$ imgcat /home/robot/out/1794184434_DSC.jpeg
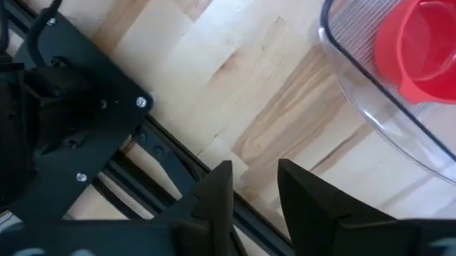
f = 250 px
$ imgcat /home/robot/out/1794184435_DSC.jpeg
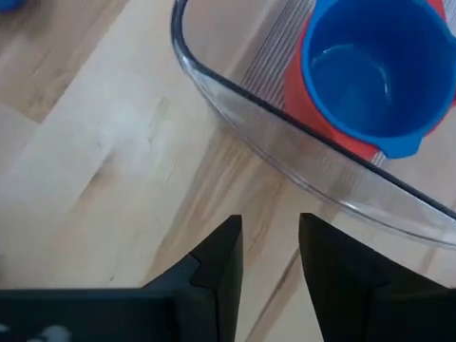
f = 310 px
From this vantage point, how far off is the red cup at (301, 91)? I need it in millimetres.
159

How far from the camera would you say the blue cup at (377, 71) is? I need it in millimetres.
194

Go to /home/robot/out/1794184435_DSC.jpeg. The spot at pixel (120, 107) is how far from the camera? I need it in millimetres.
198

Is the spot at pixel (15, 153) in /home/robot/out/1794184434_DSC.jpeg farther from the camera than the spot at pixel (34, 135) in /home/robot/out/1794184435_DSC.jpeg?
no

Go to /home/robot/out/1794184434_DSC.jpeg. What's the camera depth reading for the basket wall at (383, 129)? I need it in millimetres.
230

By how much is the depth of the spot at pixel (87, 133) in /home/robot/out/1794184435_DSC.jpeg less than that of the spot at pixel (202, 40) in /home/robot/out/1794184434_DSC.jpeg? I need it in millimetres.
35

